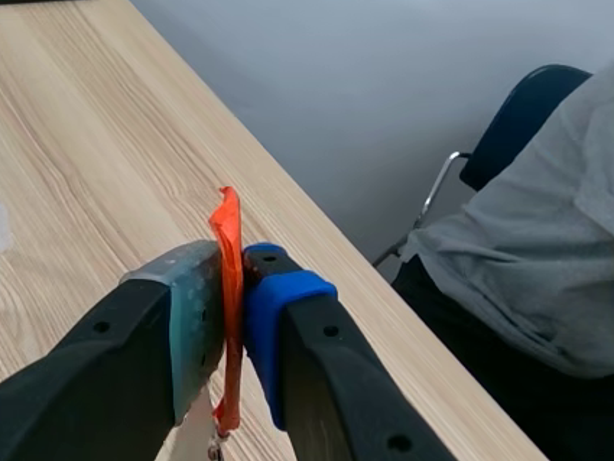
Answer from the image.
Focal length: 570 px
distance from point [44, 236] to the strip located at [231, 285] is roughly 0.416 meters
In the depth comparison of point [607, 109] and the strip located at [231, 285], the closer one is the strip located at [231, 285].
Point [130, 35] sits 0.703 meters from the camera.
Checking point [15, 94] against point [44, 236], the one with less depth is point [44, 236].
Measured from the camera, point [247, 441] is 0.418 meters away.
Looking through the camera, point [416, 213] is about 1.156 meters away.
